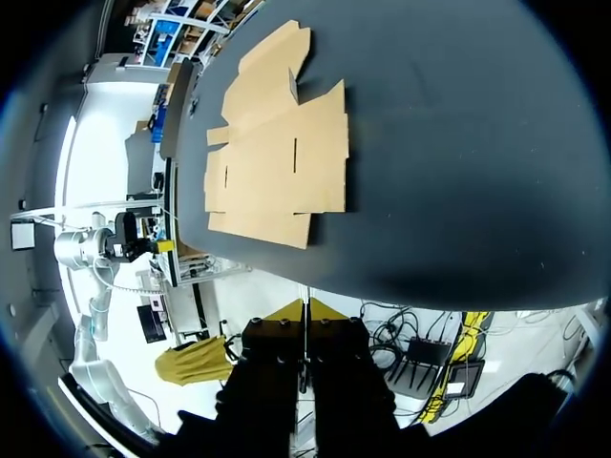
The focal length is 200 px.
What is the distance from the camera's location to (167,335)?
90.65 inches

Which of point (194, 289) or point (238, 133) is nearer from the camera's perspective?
point (238, 133)

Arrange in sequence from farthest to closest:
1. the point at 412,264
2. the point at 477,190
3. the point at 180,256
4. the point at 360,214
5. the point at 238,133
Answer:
the point at 180,256 → the point at 238,133 → the point at 360,214 → the point at 412,264 → the point at 477,190

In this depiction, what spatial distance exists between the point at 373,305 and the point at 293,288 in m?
0.64

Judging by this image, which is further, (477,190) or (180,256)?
(180,256)

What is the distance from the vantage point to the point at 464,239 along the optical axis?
4.60 inches

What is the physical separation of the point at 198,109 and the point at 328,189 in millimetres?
668

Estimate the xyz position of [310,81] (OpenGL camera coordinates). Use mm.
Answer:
(4, 188, -206)

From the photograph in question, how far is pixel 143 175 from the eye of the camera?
7.030 ft

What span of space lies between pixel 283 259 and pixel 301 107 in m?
0.20

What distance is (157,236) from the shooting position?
134.3 centimetres

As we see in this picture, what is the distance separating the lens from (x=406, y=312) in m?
0.74

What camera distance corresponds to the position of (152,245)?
34.9 cm

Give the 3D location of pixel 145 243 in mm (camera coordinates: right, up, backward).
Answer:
(-368, -33, -348)

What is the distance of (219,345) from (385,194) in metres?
2.47

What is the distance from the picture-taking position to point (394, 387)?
1.860ft

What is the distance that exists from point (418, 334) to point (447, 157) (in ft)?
2.82

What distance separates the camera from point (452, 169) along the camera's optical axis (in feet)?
0.39

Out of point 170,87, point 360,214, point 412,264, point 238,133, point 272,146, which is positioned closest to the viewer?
point 412,264

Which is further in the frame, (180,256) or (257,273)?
(257,273)

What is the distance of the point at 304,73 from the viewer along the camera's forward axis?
8.37 inches

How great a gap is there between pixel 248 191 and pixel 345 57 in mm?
238

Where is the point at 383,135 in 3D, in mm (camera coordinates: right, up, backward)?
(67, 82, -155)
